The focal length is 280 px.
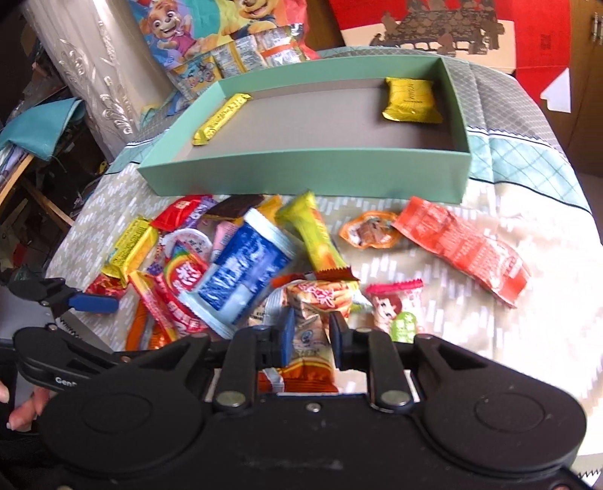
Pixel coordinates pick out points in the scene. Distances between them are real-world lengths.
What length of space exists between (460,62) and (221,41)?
45.5 centimetres

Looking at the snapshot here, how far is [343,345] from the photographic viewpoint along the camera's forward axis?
9.5 centimetres

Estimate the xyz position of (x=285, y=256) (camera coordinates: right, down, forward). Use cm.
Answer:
(-2.1, 0.6, 23.1)

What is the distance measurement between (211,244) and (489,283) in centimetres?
24.1

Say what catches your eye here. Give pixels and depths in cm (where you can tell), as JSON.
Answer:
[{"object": "long red packet", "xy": [463, 245], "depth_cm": 19.3}, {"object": "crinkled red-orange noodle snack packet", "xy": [310, 339], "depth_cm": 12.8}, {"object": "red carton", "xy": [490, 29]}, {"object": "cartoon-dog bag", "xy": [211, 29], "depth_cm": 40.3}, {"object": "yellow packet", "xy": [410, 98], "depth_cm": 29.8}, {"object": "mint green box", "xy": [301, 169], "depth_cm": 24.9}]

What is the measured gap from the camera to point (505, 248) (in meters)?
0.19

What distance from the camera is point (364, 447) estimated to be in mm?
42

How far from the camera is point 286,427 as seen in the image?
48 millimetres

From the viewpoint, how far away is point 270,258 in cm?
22.4

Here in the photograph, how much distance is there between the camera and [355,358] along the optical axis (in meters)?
0.09

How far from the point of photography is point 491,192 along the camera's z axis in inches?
8.93

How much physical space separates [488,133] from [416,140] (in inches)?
3.91

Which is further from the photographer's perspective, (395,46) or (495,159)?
(395,46)

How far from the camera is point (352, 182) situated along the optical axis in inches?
9.71

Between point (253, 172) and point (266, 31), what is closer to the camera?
point (253, 172)

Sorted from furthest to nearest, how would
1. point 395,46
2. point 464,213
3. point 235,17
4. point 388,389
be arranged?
point 395,46
point 235,17
point 464,213
point 388,389

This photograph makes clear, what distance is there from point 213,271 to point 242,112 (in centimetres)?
33.1

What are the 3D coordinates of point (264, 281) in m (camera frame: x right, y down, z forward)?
(-0.037, 0.026, 0.219)
